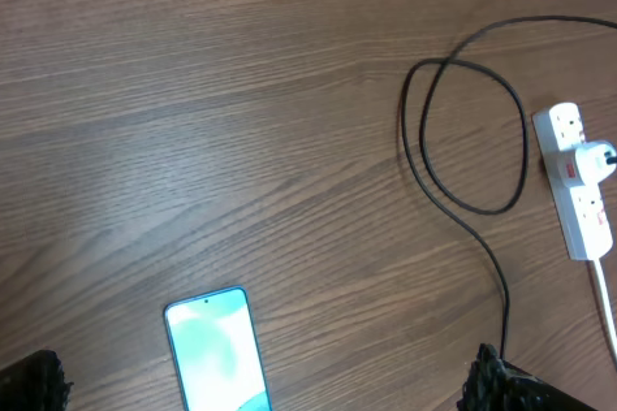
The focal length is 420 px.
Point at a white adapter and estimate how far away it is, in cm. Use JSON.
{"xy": [577, 165], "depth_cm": 50.5}
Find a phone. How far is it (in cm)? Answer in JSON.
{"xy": [212, 337], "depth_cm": 37.8}
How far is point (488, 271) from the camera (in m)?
0.514
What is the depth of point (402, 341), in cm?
46.2
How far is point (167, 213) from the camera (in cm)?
37.7
